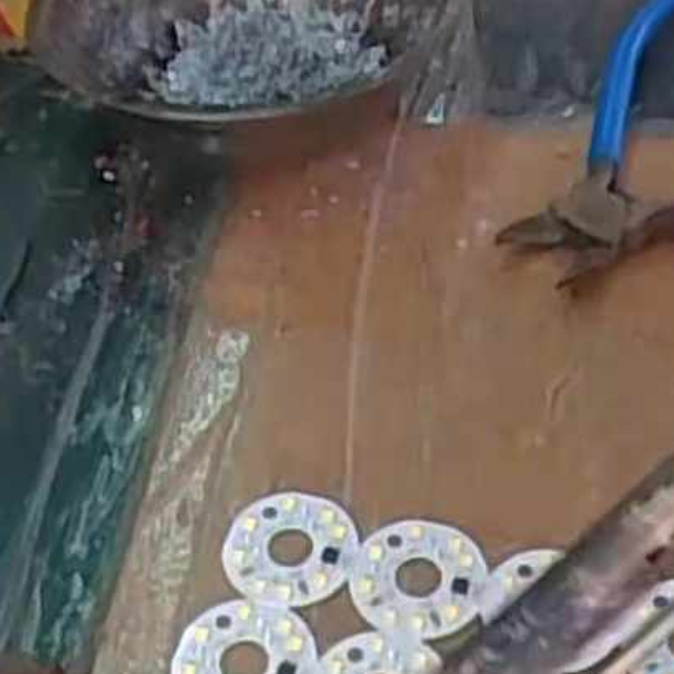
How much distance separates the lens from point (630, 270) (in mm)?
349

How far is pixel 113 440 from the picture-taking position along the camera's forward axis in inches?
12.87

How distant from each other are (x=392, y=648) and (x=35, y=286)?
0.519 feet

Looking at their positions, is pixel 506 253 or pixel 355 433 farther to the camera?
pixel 506 253

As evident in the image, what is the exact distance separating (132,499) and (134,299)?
0.236 ft

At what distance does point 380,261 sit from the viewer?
361 millimetres

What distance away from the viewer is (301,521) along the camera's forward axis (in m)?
0.299

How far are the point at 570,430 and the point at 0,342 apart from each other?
6.19 inches

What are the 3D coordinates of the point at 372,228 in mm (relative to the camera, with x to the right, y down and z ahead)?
(10, -31, 371)

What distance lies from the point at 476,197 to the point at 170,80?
0.365 ft

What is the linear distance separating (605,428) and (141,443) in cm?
11.7

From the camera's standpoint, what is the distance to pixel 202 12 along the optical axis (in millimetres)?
438

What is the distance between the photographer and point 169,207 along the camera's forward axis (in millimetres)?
387

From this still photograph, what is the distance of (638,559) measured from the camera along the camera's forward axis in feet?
0.594

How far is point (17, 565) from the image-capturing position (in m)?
0.303

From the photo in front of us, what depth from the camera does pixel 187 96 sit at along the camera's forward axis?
1.350ft

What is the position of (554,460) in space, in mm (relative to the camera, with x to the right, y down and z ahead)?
(52, 30, 305)

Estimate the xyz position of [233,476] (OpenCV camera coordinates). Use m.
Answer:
(-0.025, 0.034, 0.309)

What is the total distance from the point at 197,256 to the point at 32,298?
48 mm

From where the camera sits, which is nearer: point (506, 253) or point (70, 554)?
point (70, 554)
